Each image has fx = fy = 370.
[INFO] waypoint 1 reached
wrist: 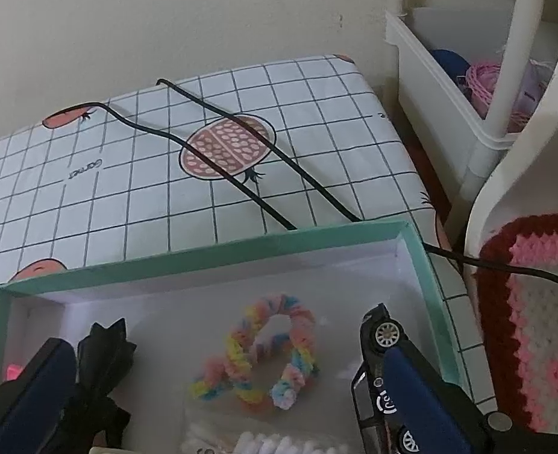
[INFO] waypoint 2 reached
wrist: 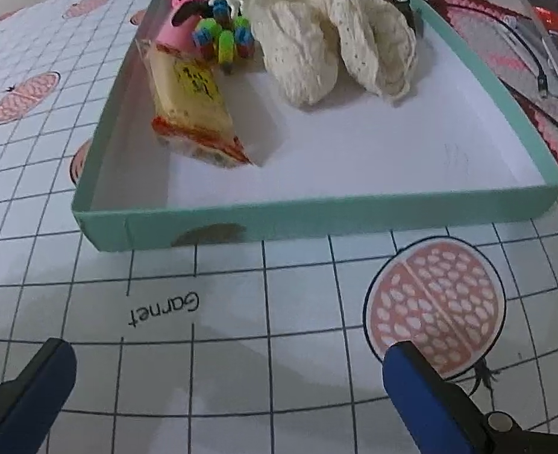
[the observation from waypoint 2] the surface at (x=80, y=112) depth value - 21.8cm
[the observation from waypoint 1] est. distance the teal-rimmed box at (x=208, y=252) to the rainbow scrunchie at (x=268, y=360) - 5.9cm
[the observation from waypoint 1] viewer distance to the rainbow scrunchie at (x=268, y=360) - 16.5cm
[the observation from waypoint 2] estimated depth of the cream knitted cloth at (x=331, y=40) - 19.2cm
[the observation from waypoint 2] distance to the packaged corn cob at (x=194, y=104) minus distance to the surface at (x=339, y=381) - 4.2cm
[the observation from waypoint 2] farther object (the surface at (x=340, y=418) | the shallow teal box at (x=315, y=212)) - the shallow teal box at (x=315, y=212)
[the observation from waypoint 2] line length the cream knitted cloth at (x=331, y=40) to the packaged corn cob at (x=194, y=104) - 9.0cm
